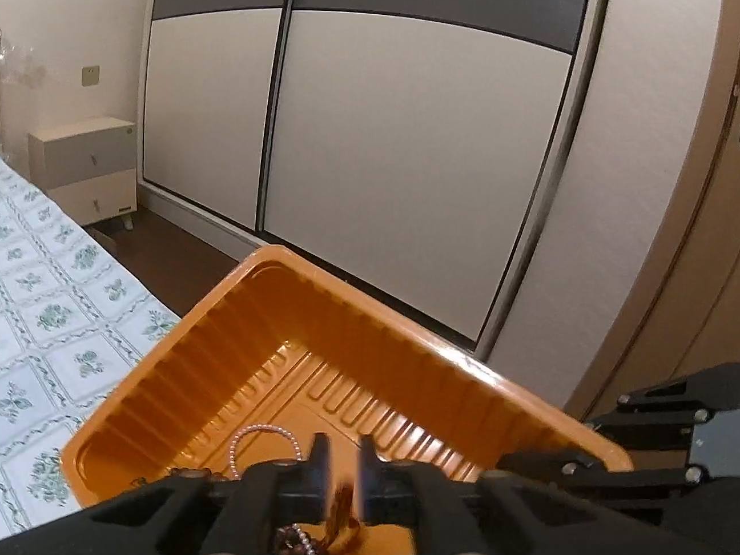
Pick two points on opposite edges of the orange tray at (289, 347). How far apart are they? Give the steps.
Actual span ~ 12.1 cm
Edges: (334, 277), (348, 478)
Span in the image = sqrt((348 - 334)**2 + (478 - 277)**2) = 201 px
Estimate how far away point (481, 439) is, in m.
0.227
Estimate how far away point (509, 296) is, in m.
1.048
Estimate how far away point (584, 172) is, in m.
0.793
